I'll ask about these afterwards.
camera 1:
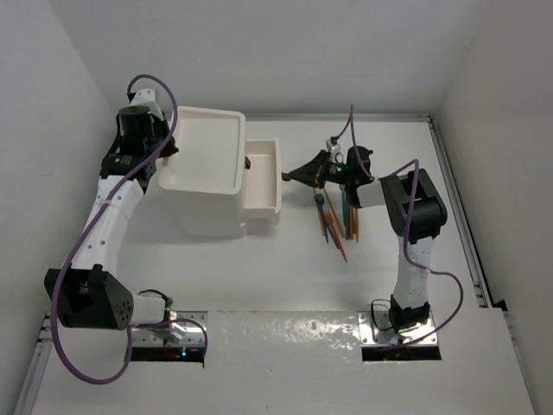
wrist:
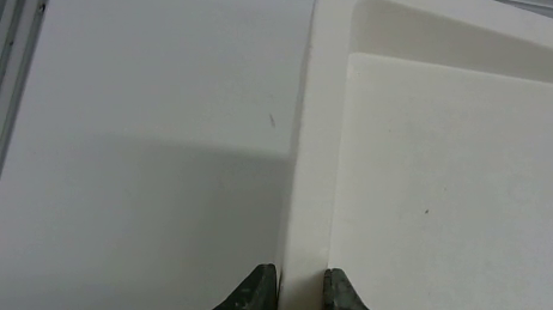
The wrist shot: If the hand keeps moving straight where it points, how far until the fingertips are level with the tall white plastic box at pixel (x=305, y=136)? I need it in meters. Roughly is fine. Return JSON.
{"estimate_m": 0.05}
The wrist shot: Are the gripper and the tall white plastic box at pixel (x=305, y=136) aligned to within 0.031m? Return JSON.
{"estimate": true}
